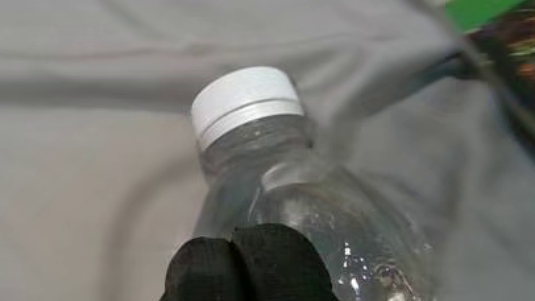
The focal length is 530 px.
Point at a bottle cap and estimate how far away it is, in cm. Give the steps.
Pixel: (243, 95)
Endpoints: (193, 119), (291, 84)
Apparent size = sqrt((291 - 193)^2 + (119 - 84)^2) = 104 px
True size: about 2.6 cm
Depth = focal length * true size / apparent size = 530 * 2.6 / 104 = 13.2 cm
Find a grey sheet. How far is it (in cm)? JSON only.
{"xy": [48, 75], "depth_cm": 14.5}
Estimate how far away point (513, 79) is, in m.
0.125
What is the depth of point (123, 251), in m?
0.133
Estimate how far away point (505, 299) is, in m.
0.115
